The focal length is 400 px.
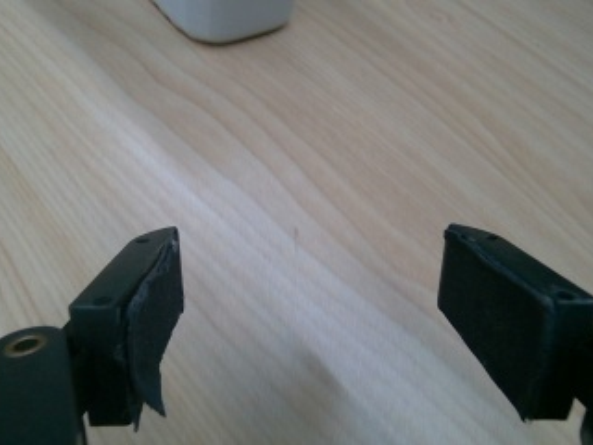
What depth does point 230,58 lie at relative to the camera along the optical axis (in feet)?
0.663

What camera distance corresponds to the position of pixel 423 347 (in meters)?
0.150

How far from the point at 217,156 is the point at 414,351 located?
0.109 m

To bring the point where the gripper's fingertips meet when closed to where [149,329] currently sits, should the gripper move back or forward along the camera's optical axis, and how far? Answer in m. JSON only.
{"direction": "back", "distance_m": 0.040}

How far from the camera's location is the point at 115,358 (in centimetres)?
6.4

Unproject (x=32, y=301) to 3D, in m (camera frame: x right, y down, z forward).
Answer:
(-0.083, 0.025, 0.122)

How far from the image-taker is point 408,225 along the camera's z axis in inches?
6.95

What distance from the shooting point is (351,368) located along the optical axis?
0.139 metres

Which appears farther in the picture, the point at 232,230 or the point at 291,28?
the point at 291,28

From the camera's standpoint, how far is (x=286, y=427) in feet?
0.407

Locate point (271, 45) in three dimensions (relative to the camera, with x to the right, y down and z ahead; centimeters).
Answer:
(-1.4, -9.5, 21.5)

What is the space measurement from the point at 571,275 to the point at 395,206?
3.39 inches

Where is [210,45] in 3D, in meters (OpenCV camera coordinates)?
(-0.044, -0.091, 0.203)

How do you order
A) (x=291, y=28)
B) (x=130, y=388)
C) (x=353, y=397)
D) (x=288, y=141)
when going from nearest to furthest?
(x=130, y=388) < (x=353, y=397) < (x=288, y=141) < (x=291, y=28)

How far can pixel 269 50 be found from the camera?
0.212m

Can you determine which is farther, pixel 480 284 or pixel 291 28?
pixel 291 28

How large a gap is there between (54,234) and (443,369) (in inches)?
5.74

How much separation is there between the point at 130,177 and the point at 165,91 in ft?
0.163

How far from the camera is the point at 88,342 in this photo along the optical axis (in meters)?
0.063

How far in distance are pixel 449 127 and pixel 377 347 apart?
0.426ft

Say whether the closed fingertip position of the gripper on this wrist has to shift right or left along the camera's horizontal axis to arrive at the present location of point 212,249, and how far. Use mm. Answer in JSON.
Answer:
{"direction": "left", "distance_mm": 35}

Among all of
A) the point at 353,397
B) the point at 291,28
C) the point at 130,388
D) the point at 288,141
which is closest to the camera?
the point at 130,388

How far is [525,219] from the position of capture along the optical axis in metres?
0.196

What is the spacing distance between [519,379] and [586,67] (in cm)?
29.5

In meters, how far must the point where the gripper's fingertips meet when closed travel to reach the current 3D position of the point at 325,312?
0.044

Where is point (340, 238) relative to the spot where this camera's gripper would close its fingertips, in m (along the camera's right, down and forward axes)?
(0.014, 0.000, 0.052)

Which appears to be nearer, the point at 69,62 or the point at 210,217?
the point at 210,217
